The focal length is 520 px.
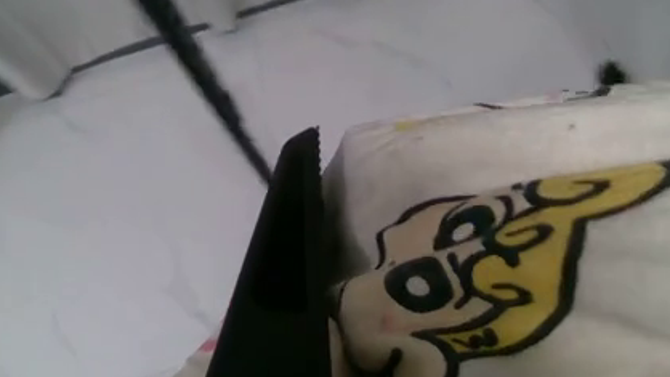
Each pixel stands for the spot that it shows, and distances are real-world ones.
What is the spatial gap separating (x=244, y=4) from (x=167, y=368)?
0.963 metres

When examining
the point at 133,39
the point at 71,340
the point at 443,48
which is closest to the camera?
the point at 71,340

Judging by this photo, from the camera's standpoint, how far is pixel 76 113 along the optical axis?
141.9 centimetres

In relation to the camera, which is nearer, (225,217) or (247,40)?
(225,217)

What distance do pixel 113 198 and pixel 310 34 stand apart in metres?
0.674

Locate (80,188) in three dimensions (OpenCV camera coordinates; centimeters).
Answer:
(-66.8, 0.1, 131.0)

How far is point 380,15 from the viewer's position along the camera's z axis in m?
1.376

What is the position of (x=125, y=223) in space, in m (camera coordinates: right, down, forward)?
(-0.517, 0.088, 1.245)

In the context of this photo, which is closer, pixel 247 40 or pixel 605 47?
pixel 605 47

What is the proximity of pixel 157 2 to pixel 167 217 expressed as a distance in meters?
0.797

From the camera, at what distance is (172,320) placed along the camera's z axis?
112.4 cm

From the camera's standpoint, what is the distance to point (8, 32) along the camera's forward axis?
1269mm

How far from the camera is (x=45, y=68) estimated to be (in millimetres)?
1396

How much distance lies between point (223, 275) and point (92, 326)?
1.068 feet

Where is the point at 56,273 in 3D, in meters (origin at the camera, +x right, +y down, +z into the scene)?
(-0.678, 0.208, 1.218)

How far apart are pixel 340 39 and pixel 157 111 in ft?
1.738

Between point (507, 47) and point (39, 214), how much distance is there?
125.3 cm

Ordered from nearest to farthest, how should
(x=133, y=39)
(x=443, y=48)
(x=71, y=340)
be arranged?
(x=71, y=340)
(x=443, y=48)
(x=133, y=39)

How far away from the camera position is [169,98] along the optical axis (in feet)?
4.531

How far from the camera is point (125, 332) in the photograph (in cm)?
112.6

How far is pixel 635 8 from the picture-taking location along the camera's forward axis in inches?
49.36

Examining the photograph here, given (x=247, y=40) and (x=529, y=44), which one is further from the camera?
(x=247, y=40)

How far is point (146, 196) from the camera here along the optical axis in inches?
49.87
